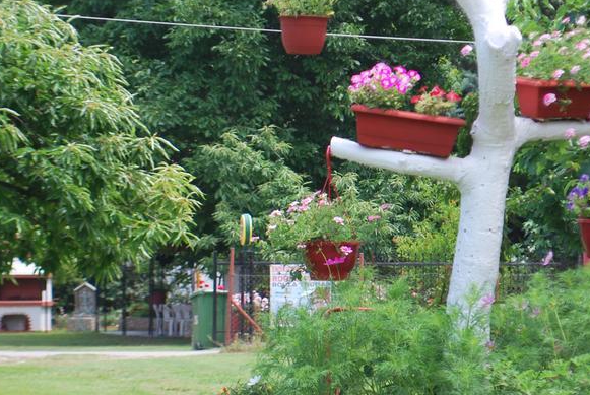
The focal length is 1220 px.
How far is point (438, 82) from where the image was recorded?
29817mm

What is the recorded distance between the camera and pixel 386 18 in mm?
29472

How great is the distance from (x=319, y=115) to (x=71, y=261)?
15565 millimetres

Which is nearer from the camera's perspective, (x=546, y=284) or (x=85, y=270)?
(x=546, y=284)

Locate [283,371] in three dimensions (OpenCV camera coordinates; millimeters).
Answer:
(-61, 944, 6597)

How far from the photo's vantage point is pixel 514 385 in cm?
632

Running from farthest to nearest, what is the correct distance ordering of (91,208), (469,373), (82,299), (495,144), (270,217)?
(82,299) → (91,208) → (270,217) → (495,144) → (469,373)

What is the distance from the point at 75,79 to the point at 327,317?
26.5 ft

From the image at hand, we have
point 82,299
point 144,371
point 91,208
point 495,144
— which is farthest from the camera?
point 82,299

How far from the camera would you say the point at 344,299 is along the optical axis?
22.7 feet

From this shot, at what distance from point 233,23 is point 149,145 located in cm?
1330

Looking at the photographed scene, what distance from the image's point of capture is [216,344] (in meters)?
24.3

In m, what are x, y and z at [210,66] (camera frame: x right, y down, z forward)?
(-1.97, -3.07, 28.80)

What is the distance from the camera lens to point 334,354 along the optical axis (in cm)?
651

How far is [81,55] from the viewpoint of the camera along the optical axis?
14428 mm

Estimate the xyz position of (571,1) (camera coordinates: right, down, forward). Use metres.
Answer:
(2.57, -1.82, 11.34)

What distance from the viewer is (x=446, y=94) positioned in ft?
25.3

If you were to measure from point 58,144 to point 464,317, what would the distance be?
8.10 meters

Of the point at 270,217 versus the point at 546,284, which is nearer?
the point at 546,284

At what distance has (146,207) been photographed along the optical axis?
47.7 ft

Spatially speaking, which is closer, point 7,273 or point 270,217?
point 270,217

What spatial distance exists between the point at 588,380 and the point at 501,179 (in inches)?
63.0

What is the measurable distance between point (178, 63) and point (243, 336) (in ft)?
25.5
